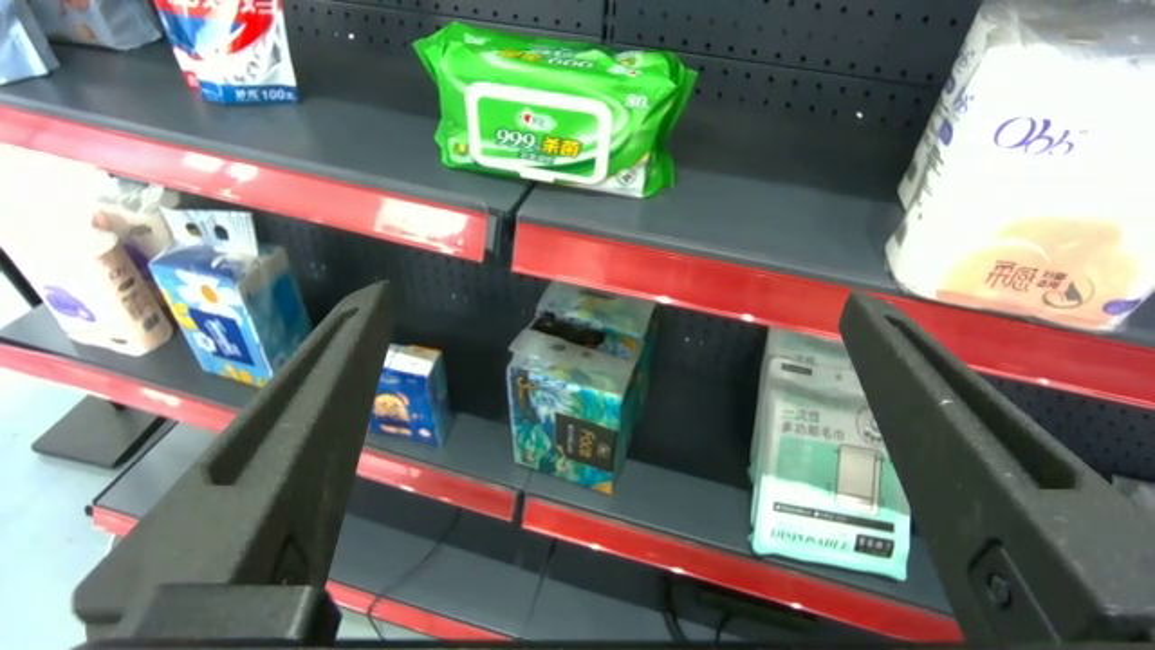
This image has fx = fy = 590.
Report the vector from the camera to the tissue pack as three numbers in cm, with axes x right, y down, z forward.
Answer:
(-19.3, 8.1, 69.0)
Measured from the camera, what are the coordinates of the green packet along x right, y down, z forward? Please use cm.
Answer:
(-1.1, -16.9, 43.8)
